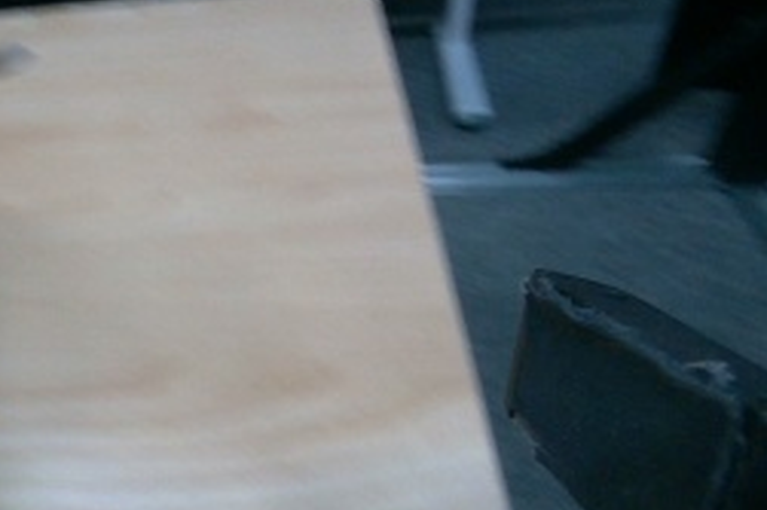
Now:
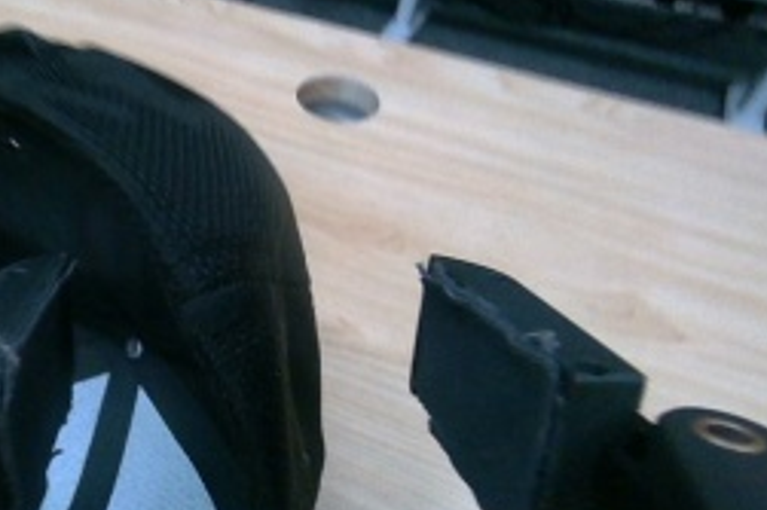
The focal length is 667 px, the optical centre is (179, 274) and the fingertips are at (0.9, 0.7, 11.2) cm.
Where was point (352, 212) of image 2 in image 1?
[5, 131]
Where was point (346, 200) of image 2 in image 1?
[0, 125]
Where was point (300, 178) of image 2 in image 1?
out of view
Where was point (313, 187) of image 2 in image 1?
out of view
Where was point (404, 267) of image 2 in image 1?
[48, 151]
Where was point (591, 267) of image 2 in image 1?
[207, 101]
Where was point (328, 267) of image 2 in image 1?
out of view
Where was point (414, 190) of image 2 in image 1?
[62, 101]
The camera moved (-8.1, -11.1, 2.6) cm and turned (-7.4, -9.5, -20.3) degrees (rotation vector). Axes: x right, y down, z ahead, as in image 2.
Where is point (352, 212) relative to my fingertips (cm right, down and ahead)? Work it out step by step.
Match in image 1: (5, 131)
Lens distortion: small
Without the rotation = (5, 131) rotated by (7.4, 9.5, 20.3) degrees = (189, 10)
Disparity in y = 10 − 212 = -202 px
Pixels from centre = 10 − 274 = -264 px
Depth = (focal length × move down − pixels from centre × move ahead) ÷ disparity = (667 × (-11.1) − (-264) × 2.6) ÷ (-202) = (-7403.7 − (-686.4)) ÷ (-202) = -6717.3 ÷ (-202) = 33.3 cm
Right of the camera = (x − centre x) × depth ÷ focal length = (352 − 179) × 33.3 ÷ 667 = 8.6 cm
Down from the camera = (y − centre y) × depth ÷ focal length = (212 − 274) × 33.3 ÷ 667 = -3.1 cm
From the fingertips = (right, down, depth) − fingertips = (8.6, -3.1, 33.3) − (0.9, 0.7, 11.2) = (7.7, -3.8, 22.1) cm
Is that point where the fingertips would close? no
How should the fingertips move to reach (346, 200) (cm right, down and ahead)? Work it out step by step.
Match in image 1: (0, 125)
Lens distortion: small
Without the rotation = (0, 125) rotated by (7.4, 9.5, 20.3) degrees = (186, 2)
Disparity in y = 2 − 200 = -198 px
Pixels from centre = 2 − 274 = -272 px
Depth = (focal length × move down − pixels from centre × move ahead) ÷ disparity = (667 × (-11.1) − (-272) × 2.6) ÷ (-198) = (-7403.7 − (-707.2)) ÷ (-198) = -6696.5 ÷ (-198) = 33.8 cm
Right of the camera = (x − centre x) × depth ÷ focal length = (346 − 179) × 33.8 ÷ 667 = 8.5 cm
Down from the camera = (y − centre y) × depth ÷ focal length = (200 − 274) × 33.8 ÷ 667 = -3.7 cm
From the fingertips = (right, down, depth) − fingertips = (8.5, -3.7, 33.8) − (0.9, 0.7, 11.2) = (7.6, -4.4, 22.6) cm
Is that point where the fingertips would close? no
